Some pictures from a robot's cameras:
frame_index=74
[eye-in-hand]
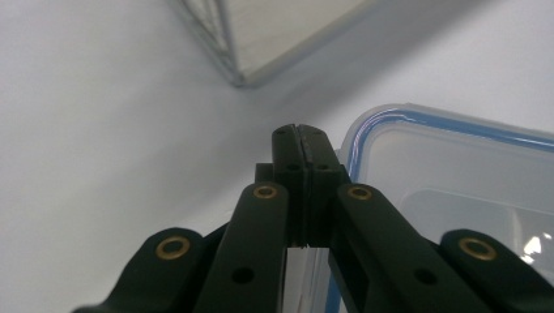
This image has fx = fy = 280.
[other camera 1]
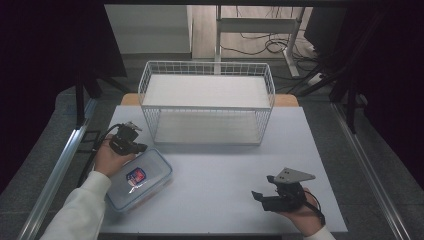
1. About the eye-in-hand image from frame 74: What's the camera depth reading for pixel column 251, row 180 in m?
Pixel column 251, row 180 sits 0.158 m from the camera.
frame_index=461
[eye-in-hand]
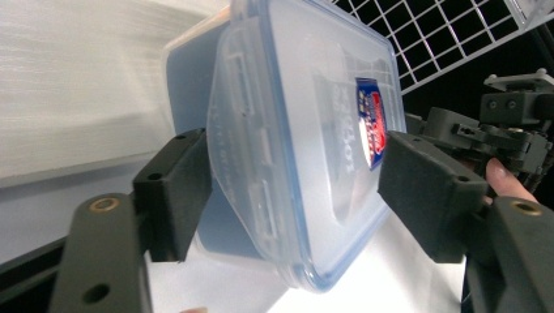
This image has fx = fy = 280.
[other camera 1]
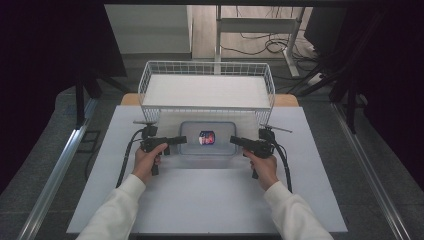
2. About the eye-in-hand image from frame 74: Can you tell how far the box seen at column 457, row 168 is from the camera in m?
The scene depth at the box seen at column 457, row 168 is 0.167 m.
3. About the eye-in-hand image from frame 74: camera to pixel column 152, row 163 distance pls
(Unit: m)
Pixel column 152, row 163 lies at roughly 0.158 m from the camera.
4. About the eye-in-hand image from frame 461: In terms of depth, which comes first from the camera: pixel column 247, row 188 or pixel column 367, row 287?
Of pixel column 247, row 188 and pixel column 367, row 287, nearest the camera position is pixel column 247, row 188.
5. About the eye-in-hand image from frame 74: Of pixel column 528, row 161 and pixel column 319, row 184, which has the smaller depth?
When pixel column 528, row 161 and pixel column 319, row 184 are compared by distance to the camera, the closer is pixel column 319, row 184.
